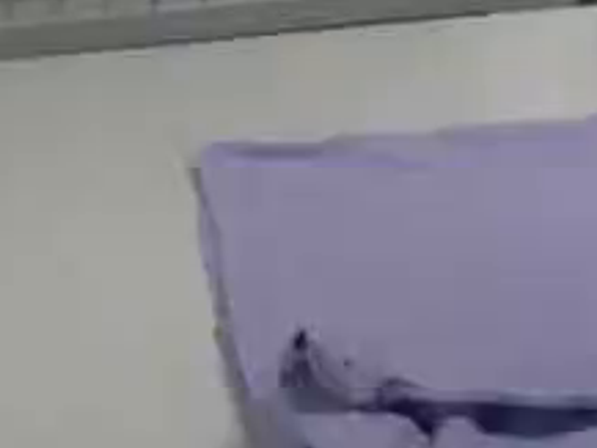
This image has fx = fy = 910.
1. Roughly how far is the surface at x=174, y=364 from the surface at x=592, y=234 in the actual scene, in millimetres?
Best guess: 186 millimetres.
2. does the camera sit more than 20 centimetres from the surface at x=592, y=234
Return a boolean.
true
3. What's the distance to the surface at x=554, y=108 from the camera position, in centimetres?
About 52.8 centimetres from the camera.
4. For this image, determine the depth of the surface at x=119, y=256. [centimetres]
40.1 centimetres from the camera.
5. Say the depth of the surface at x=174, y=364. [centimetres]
Its depth is about 32.5 centimetres.
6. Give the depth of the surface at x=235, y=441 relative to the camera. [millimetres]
About 285 millimetres.
